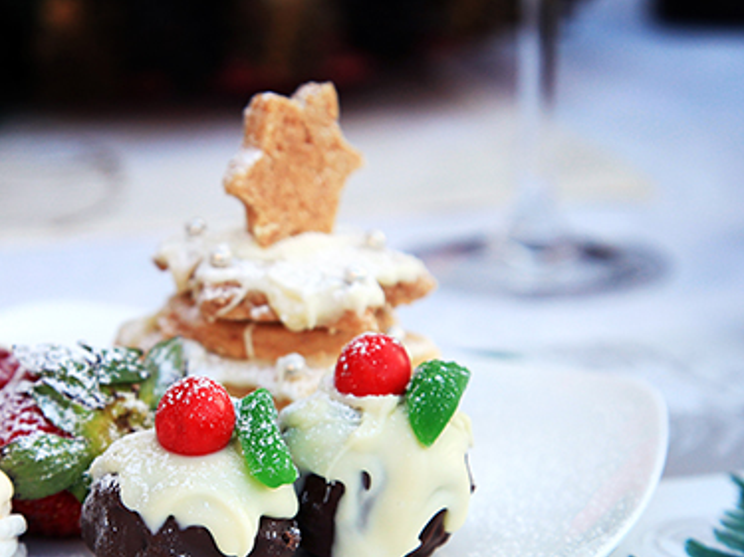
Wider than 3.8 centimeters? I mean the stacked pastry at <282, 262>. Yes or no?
yes
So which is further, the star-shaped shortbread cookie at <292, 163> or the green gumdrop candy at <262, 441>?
the star-shaped shortbread cookie
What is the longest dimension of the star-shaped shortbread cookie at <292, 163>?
3.7 centimeters
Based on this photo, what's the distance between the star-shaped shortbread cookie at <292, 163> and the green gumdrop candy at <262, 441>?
8.9 centimeters
